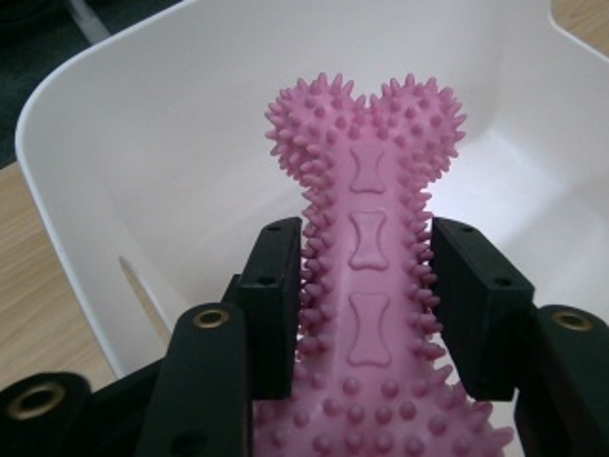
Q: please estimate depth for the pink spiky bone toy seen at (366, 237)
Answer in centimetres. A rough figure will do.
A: 9 centimetres
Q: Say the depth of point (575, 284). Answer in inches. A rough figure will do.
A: 9 inches
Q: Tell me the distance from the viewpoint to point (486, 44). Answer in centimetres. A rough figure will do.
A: 25 centimetres
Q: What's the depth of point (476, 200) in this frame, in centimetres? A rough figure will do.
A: 27 centimetres
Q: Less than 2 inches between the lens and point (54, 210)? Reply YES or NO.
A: NO
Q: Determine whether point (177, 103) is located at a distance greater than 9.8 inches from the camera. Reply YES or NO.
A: NO
